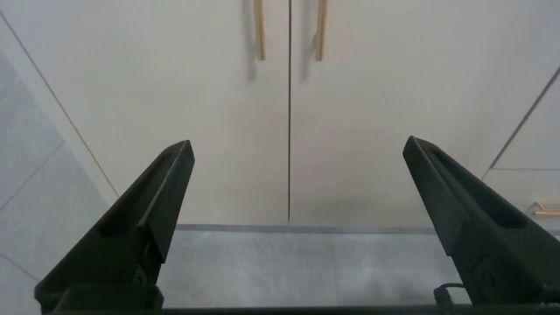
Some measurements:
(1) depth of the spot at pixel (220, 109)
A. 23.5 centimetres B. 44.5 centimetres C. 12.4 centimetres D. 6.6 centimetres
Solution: B. 44.5 centimetres
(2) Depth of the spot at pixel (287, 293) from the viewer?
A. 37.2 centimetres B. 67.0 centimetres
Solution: B. 67.0 centimetres
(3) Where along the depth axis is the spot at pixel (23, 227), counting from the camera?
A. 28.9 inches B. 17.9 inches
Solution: B. 17.9 inches
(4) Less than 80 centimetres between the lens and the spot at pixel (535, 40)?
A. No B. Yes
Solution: B. Yes
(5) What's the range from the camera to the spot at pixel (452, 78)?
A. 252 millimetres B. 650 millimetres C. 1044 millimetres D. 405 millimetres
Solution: D. 405 millimetres
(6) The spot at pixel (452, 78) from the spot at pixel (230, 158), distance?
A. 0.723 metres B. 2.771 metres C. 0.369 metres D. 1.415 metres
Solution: C. 0.369 metres
